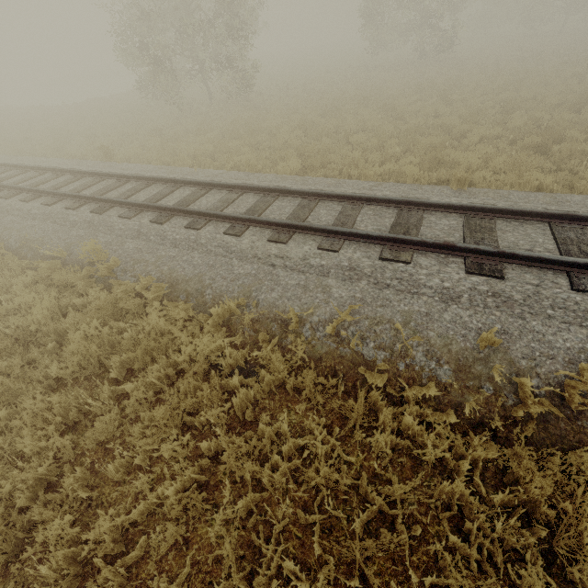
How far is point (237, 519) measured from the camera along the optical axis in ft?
9.64

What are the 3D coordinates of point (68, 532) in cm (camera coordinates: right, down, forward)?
(-227, 240, 296)

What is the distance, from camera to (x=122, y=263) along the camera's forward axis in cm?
629

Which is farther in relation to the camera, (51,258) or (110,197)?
(110,197)

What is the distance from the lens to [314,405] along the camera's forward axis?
4094 mm

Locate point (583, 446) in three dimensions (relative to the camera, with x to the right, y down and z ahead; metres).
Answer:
(3.15, 1.66, 3.20)

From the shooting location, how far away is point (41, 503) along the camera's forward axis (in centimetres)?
336

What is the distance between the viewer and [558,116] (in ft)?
35.9

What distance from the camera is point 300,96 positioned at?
63.0 ft

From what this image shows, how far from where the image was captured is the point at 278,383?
4.39 m

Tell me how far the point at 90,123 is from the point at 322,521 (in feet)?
82.9

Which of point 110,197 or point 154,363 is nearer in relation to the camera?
point 154,363

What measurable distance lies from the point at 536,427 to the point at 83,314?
7.00 metres

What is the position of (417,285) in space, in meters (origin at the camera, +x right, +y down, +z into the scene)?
(2.01, -0.14, 4.78)

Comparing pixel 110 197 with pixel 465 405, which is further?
pixel 110 197

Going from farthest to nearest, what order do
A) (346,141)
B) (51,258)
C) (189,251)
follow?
(346,141) → (51,258) → (189,251)

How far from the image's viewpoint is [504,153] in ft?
30.6

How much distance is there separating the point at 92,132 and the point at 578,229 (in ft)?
72.3

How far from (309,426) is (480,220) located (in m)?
5.10

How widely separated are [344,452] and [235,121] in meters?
15.6

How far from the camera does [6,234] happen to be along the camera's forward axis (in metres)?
7.86

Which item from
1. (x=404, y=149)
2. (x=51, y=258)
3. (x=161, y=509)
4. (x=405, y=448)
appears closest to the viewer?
(x=161, y=509)
